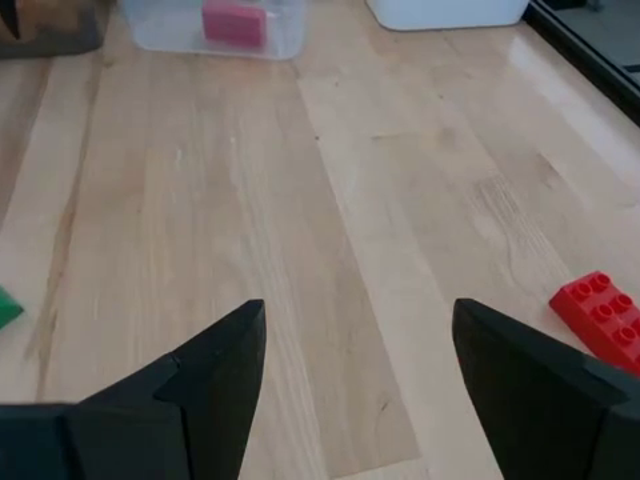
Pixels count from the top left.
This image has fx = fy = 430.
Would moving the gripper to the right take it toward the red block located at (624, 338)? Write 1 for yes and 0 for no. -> 1
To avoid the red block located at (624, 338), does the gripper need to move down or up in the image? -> Up
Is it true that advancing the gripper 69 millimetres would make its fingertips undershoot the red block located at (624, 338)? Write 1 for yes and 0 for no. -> 1
